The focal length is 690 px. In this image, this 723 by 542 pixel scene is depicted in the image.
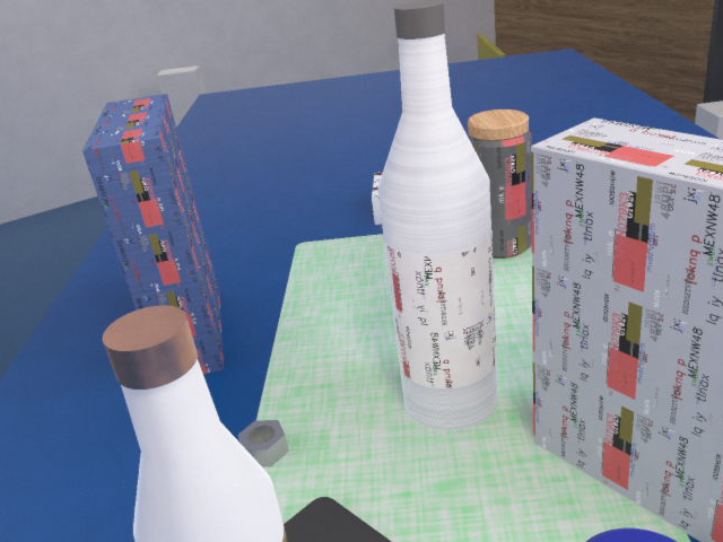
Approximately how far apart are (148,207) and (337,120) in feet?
2.63

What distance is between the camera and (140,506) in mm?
280

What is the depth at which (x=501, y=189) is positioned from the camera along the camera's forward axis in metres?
0.70

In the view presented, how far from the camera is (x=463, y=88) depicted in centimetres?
140.0

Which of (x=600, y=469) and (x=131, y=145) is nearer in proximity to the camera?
(x=600, y=469)

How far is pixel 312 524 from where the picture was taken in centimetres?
44.9

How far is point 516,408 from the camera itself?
1.744ft

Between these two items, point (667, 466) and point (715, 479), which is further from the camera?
point (667, 466)

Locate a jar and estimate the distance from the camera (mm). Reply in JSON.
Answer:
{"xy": [507, 176], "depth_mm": 694}

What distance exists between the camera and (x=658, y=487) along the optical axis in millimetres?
414

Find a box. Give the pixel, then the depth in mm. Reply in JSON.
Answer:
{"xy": [156, 217], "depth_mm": 554}

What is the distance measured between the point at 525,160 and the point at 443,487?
363 millimetres

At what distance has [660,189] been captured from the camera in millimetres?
334

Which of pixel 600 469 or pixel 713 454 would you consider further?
pixel 600 469

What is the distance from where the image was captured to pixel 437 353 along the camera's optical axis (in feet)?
1.60

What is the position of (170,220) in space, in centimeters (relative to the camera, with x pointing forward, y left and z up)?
(55.7, 15.3, 4.0)

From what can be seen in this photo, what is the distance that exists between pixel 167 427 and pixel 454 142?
0.847 feet

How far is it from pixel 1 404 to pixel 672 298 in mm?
567

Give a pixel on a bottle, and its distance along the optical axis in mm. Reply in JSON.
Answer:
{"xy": [437, 239], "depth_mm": 444}

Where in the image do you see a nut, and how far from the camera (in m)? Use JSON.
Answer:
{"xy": [262, 436], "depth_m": 0.533}

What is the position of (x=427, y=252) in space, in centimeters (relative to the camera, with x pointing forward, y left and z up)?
(44.9, -4.4, 1.2)
